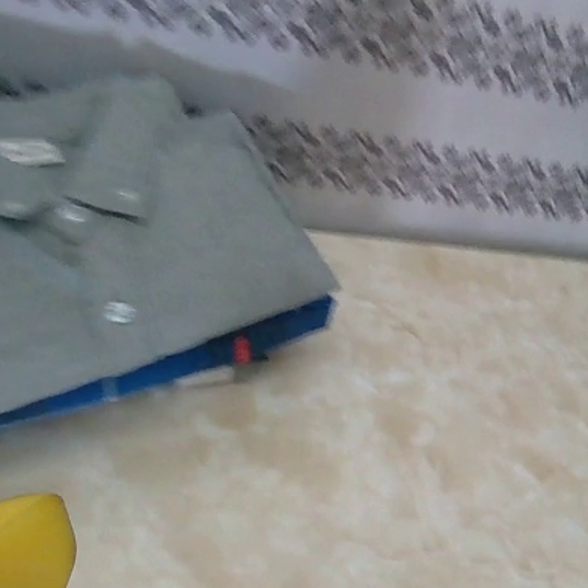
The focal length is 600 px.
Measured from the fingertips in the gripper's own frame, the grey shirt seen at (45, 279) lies 17.9 cm to the left, 5.7 cm down and 23.2 cm forward.
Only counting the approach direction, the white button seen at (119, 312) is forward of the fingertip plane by 23.5 cm.
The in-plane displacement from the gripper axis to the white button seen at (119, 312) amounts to 14.2 cm to the left and 7.8 cm down.
